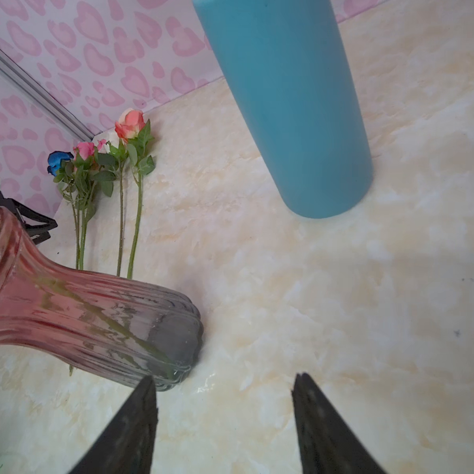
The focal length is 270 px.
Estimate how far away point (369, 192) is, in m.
0.279
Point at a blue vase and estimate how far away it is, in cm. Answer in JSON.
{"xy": [274, 40], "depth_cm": 15.5}
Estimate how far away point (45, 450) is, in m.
0.359
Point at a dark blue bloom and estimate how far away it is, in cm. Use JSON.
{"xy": [58, 157], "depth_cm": 63.2}
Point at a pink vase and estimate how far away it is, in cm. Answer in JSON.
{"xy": [121, 328], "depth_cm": 23.4}
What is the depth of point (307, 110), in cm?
19.0
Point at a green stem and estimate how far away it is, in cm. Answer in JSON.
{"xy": [140, 181], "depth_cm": 52.7}
